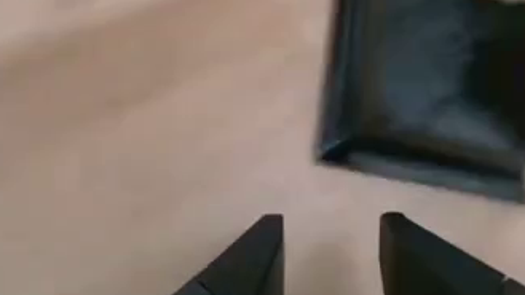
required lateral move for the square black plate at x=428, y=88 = right
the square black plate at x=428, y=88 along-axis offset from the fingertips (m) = 0.03
